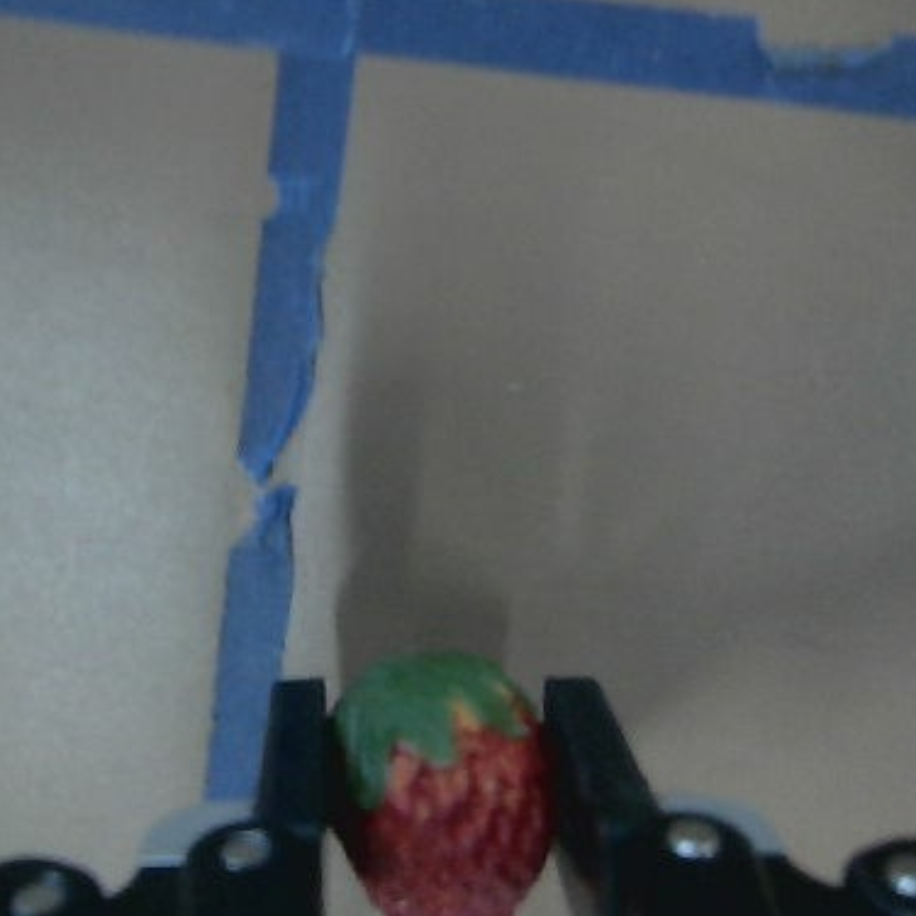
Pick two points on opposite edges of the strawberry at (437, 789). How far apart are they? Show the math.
Actual size ≈ 2.4 cm
Endpoints: (349, 789), (549, 789)
Apparent size = 549 - 349 = 200 px
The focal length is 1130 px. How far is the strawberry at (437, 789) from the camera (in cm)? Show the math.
Distance = focal length × actual size / apparent size = 1130 × 2.4 / 200 = 13.6 cm
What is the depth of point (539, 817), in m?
0.133
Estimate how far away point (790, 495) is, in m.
0.154
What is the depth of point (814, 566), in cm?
15.6
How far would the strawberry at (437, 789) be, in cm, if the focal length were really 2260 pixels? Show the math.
Distance = focal length × actual size / apparent size = 2260 × 2.4 / 200 = 27.1 cm
